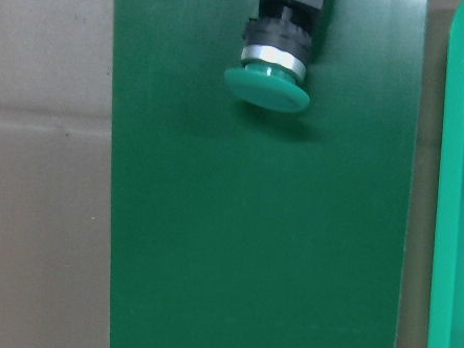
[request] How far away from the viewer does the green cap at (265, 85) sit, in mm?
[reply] Depth: 210 mm.
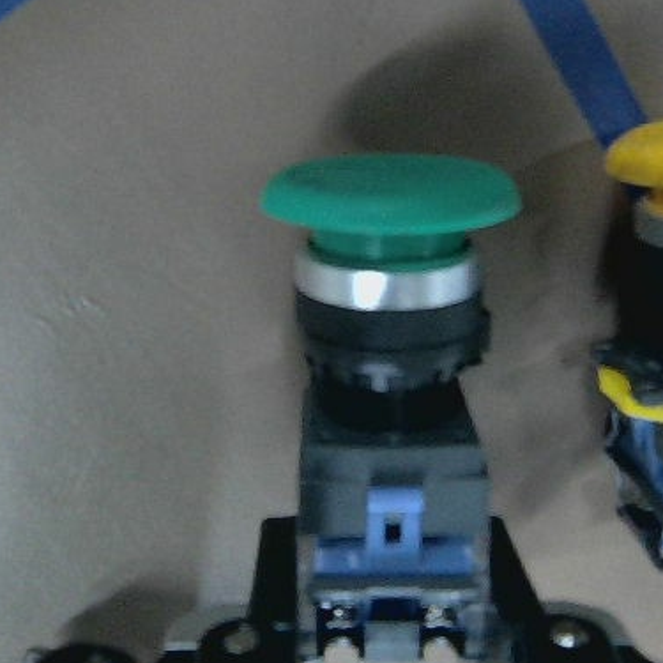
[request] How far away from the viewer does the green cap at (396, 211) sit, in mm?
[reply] Depth: 117 mm.
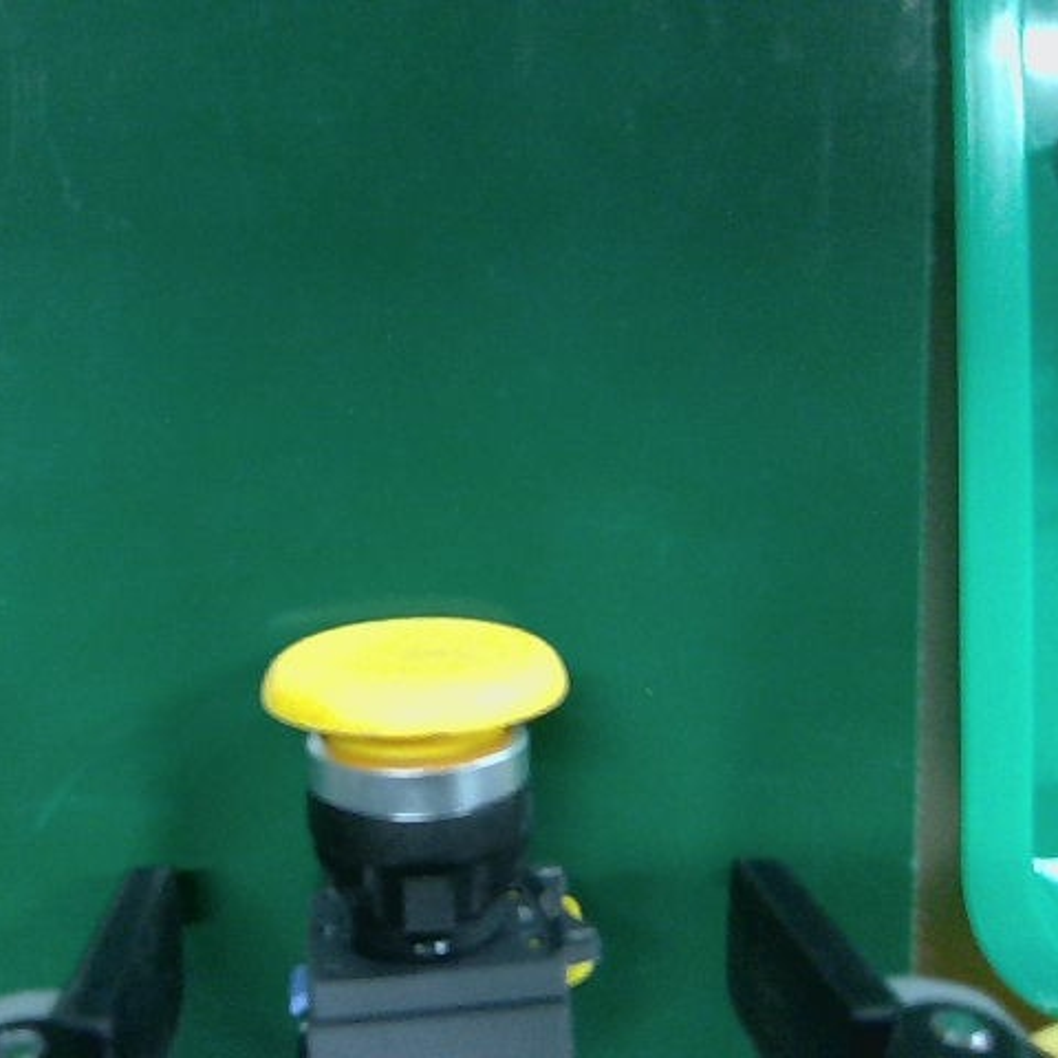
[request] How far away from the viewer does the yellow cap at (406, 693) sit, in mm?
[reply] Depth: 123 mm.
